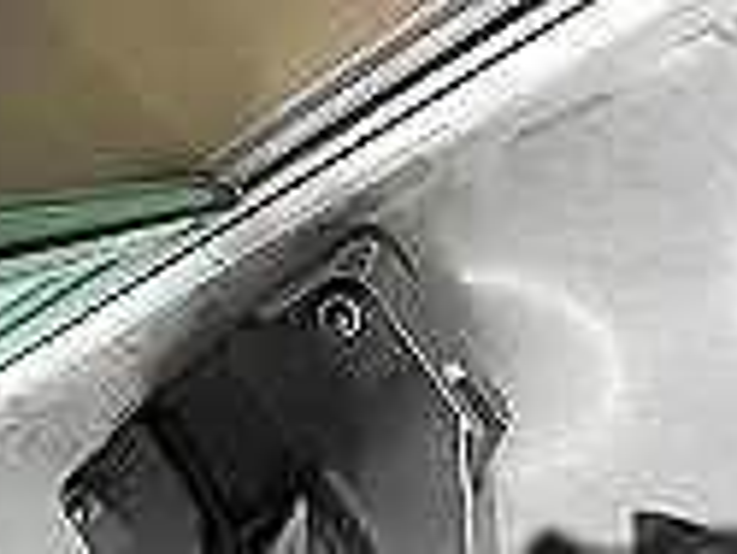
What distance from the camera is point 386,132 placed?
33.63 inches

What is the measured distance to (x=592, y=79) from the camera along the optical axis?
776 mm

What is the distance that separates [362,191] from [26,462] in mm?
968

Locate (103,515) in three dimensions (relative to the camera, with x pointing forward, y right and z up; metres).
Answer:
(0.824, -0.397, -0.360)

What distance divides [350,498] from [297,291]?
0.943 feet

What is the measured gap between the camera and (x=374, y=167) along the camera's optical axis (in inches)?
34.51

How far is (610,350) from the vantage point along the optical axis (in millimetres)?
857

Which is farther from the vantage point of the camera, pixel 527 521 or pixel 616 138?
pixel 527 521

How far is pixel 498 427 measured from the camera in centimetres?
69.8

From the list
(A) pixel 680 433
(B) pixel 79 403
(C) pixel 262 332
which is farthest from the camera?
(B) pixel 79 403

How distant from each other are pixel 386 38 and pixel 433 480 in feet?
2.155

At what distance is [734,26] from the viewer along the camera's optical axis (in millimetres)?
723

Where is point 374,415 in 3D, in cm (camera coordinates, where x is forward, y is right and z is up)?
(68.5, 0.8, -17.9)

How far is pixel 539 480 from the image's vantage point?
0.932m

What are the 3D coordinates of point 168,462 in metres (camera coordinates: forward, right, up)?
(0.773, -0.283, -0.264)

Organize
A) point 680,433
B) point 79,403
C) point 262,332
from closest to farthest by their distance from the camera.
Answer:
point 262,332 → point 680,433 → point 79,403

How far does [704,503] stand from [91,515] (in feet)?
3.244

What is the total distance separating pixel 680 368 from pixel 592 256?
0.772 ft

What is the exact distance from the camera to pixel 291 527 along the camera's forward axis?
13.2 cm

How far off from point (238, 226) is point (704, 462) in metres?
0.888

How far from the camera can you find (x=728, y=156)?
2.478ft

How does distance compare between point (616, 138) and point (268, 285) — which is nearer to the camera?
point (616, 138)
